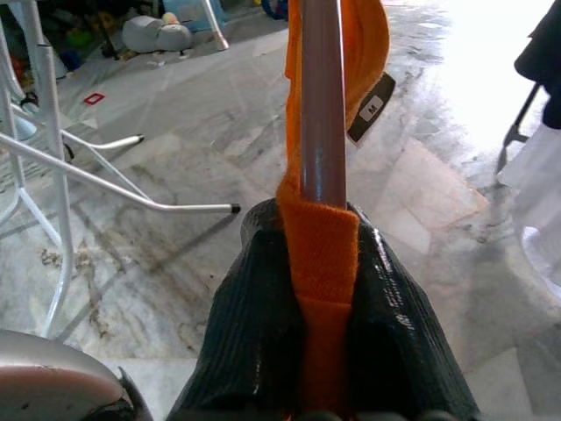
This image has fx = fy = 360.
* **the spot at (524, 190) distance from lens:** 80.6 cm
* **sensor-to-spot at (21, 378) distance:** 29.8 cm
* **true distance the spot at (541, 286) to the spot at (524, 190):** 21.9 cm
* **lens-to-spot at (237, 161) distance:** 118.0 cm
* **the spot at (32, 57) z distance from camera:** 63.9 cm
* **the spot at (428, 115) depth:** 122.5 cm
